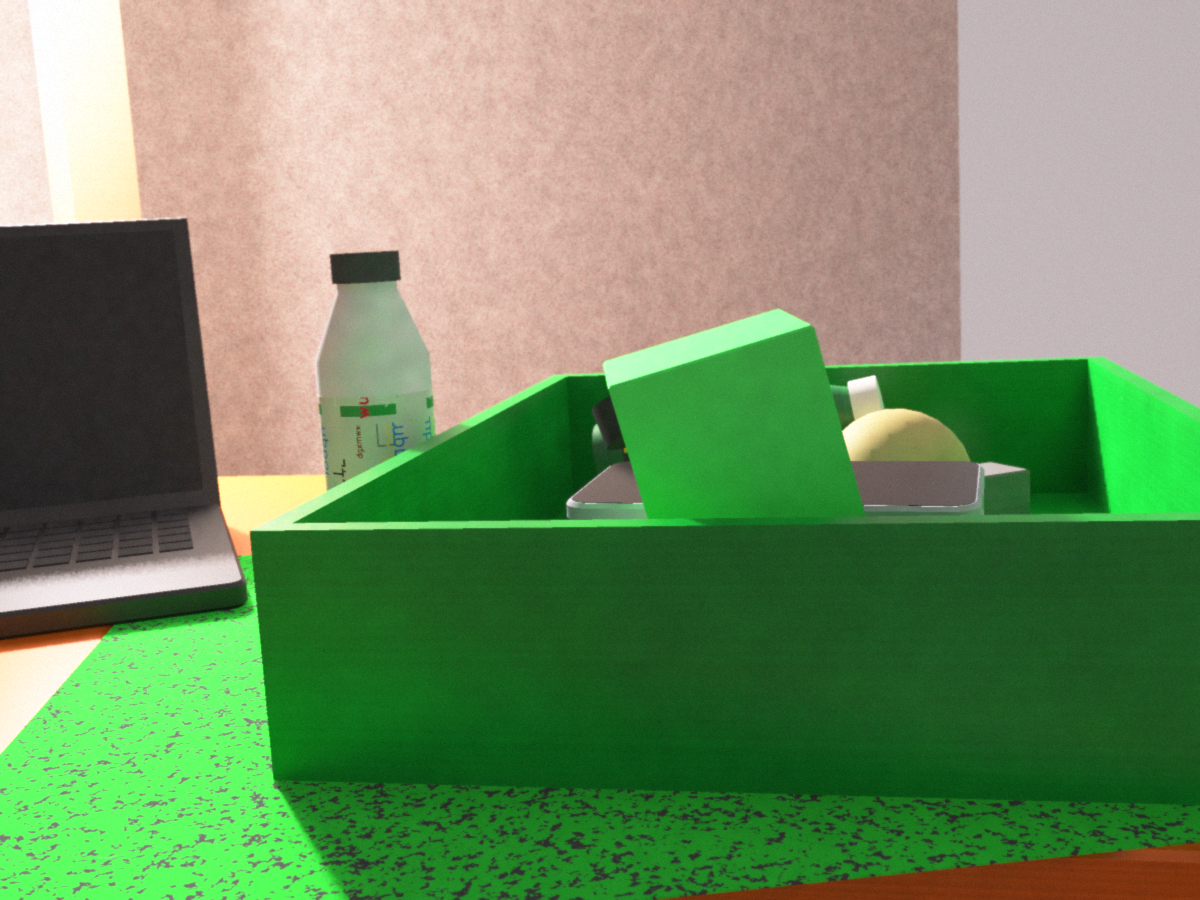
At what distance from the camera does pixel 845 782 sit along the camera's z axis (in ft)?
1.173

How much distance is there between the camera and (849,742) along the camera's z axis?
0.356 meters

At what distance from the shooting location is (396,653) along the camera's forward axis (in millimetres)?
376

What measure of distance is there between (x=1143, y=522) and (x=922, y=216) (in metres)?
5.458

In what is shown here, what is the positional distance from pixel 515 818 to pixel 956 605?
5.09 inches

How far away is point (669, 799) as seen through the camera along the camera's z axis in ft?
1.187

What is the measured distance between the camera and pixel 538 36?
4.244 m

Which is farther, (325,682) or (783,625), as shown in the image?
(325,682)

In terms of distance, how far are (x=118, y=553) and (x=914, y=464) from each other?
38.3cm

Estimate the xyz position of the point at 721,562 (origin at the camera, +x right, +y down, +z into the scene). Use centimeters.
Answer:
(3.2, 3.0, 35.4)

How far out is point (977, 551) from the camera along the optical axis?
34.1 centimetres

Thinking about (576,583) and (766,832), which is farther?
(576,583)

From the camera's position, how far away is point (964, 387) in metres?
0.715

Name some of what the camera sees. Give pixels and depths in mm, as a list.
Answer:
- cube (735, 424): 386 mm

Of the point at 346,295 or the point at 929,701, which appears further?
the point at 346,295

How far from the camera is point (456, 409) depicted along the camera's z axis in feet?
13.693

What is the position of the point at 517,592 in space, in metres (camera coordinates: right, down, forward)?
(-0.023, 0.039, 0.366)

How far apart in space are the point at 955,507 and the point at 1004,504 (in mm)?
212
